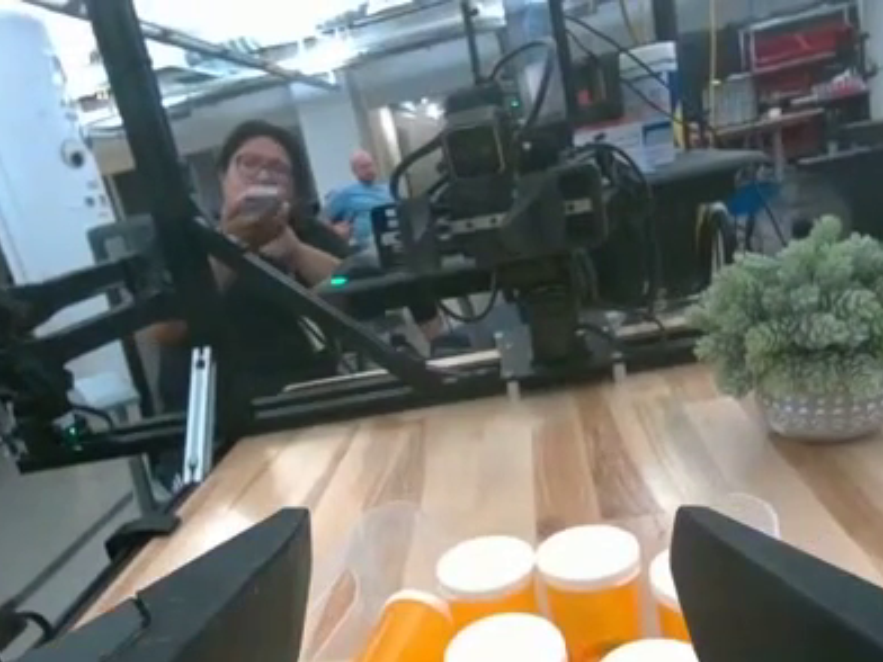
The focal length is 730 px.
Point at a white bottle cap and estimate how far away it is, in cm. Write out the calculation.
Position in the image: (589, 555)
Edges: (537, 558), (638, 558)
Size in the image = 638 - 537 = 101 px
Real size ≈ 4.4 cm
Distance = focal length · real size / size in the image = 730 · 4.4 / 101 = 31.8 cm
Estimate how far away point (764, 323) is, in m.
0.487
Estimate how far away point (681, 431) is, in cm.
58.2
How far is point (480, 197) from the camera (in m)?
0.581
